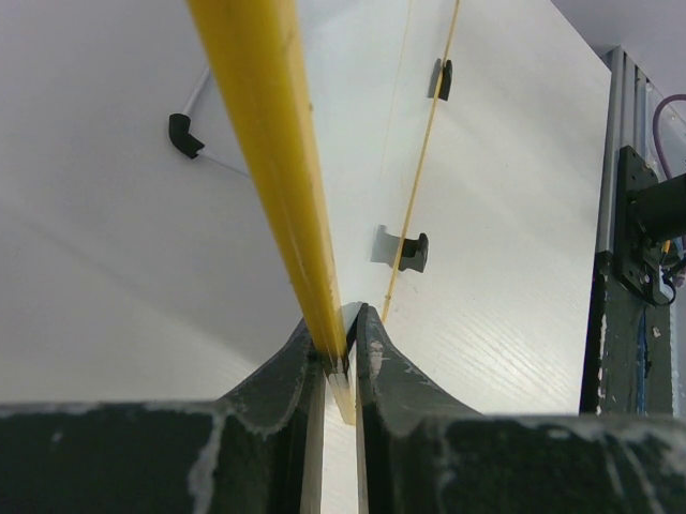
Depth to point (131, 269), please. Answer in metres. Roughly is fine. I'd say 0.22 m.
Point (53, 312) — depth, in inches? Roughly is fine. 8 in, roughly.
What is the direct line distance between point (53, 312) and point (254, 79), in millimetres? Somewhere around 199 mm.
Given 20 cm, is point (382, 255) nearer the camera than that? No
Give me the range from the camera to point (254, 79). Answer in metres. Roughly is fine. 0.04 m from the camera.
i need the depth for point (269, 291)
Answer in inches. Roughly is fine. Approximately 10 in.
